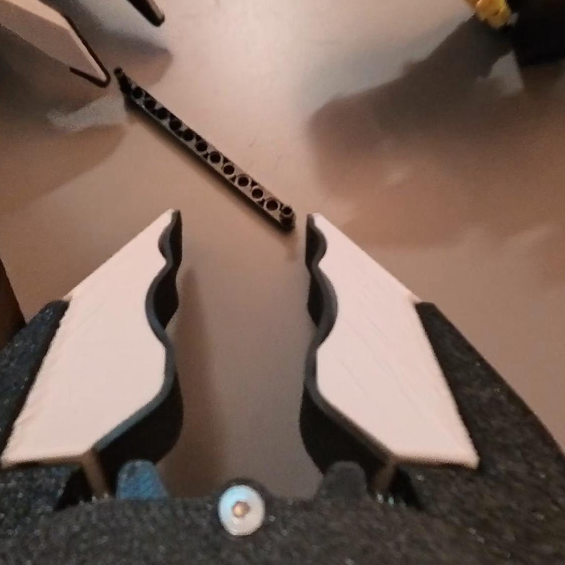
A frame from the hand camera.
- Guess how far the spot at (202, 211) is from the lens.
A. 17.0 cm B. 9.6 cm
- A.
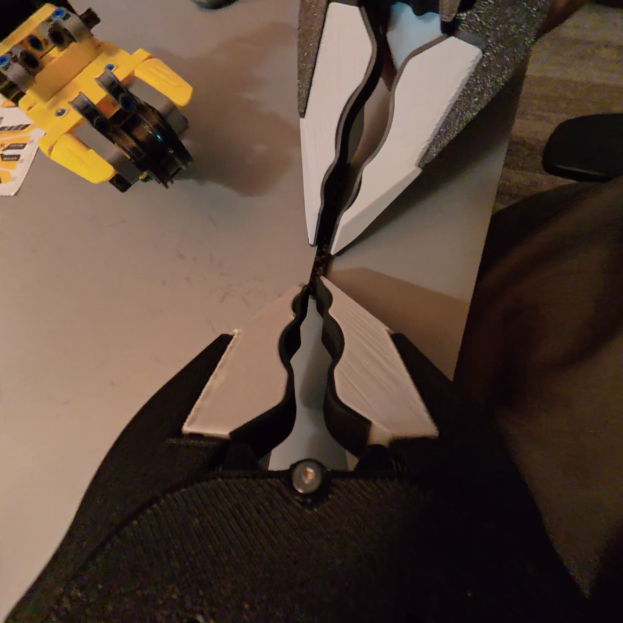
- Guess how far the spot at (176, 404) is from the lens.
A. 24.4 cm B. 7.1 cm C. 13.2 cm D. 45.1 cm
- B.
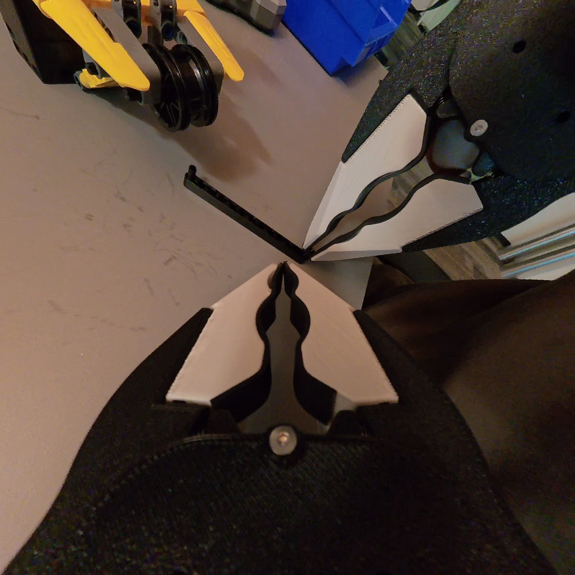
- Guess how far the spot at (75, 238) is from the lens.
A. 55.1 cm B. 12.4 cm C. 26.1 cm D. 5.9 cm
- B.
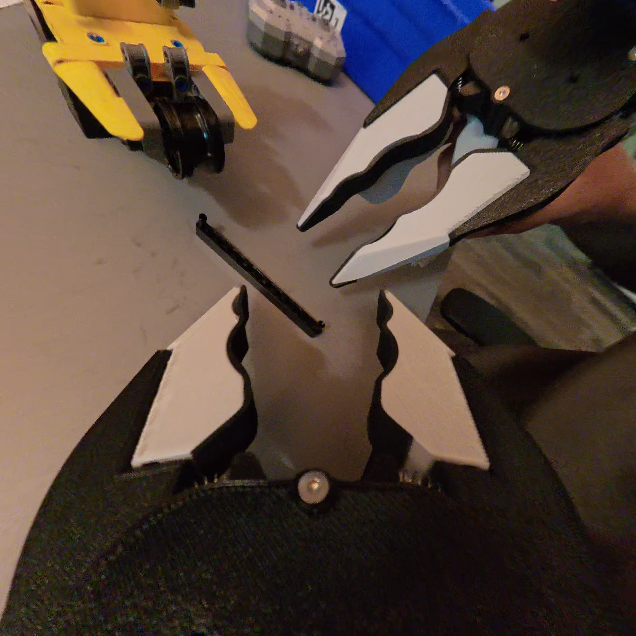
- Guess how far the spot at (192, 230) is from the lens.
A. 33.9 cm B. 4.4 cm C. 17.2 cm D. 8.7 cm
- C.
